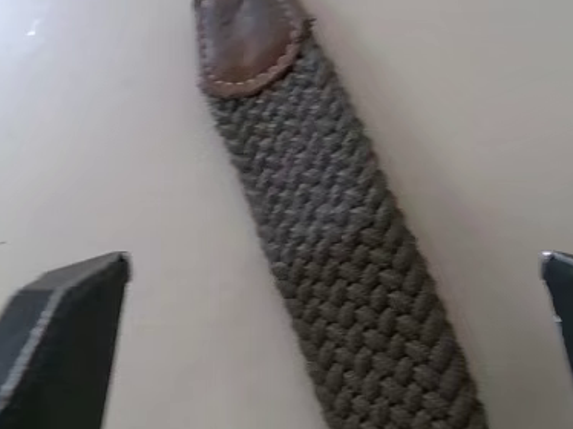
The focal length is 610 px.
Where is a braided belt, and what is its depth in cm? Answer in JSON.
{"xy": [356, 345], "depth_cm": 12.5}
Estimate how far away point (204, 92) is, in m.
0.18
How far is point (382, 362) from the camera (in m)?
0.12
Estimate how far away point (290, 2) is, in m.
0.17
